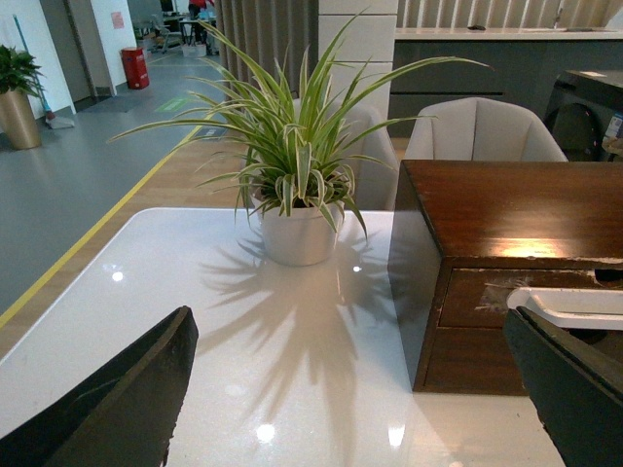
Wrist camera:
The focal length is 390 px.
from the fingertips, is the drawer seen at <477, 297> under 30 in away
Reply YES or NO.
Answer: YES
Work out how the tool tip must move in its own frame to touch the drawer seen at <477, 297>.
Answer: 6.2 in to the right, then 6.8 in down, then 8.9 in forward
